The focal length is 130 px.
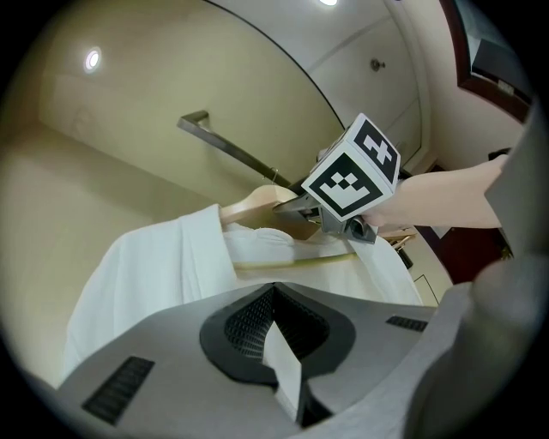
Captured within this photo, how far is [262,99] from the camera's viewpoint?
1.022 ft

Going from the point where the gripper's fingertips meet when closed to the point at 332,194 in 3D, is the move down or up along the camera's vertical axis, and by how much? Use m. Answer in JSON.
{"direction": "up", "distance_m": 0.071}

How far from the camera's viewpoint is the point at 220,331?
0.147 ft

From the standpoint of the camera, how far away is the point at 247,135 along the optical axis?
38.3 cm

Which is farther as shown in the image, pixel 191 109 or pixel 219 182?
pixel 219 182

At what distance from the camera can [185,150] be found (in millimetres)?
349

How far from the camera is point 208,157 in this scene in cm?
39.3

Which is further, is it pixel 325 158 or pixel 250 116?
pixel 250 116

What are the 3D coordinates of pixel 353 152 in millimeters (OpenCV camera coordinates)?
(48, -39, 65)

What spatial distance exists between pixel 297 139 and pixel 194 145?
358 millimetres

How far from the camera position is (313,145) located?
1.529 ft

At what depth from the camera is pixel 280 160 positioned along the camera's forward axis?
18.96 inches

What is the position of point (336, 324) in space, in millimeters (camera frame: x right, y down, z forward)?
(30, 52, 48)

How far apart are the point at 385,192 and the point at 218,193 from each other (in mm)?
532

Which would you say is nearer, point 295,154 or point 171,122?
point 171,122

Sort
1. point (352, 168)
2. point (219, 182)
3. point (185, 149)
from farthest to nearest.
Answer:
point (219, 182), point (185, 149), point (352, 168)

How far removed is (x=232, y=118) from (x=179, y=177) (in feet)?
0.914

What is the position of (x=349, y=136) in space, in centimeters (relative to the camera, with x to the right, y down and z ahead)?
(4.6, -4.9, 6.4)

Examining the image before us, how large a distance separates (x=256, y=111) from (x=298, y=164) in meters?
0.259

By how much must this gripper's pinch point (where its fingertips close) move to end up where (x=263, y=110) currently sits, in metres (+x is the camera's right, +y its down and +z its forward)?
(-0.038, -0.388, 0.226)

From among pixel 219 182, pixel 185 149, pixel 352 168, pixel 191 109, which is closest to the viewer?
pixel 352 168

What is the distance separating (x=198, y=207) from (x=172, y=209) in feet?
0.326

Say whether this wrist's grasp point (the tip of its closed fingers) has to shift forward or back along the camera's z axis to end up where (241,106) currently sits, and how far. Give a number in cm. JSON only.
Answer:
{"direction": "forward", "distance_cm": 20.2}

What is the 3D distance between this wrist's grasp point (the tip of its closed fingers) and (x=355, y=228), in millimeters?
110

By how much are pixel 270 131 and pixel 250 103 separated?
112 millimetres

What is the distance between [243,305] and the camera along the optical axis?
0.067m

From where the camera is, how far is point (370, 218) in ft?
0.445
